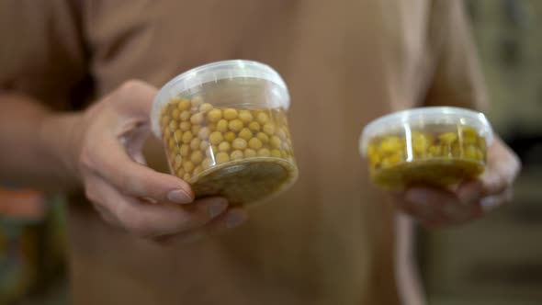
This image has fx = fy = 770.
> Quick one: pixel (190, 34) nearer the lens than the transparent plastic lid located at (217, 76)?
no
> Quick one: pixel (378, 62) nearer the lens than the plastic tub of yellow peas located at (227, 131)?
no
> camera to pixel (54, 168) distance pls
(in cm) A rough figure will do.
67 cm
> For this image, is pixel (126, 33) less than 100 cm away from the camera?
yes
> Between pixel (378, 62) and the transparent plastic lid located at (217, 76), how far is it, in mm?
212 mm
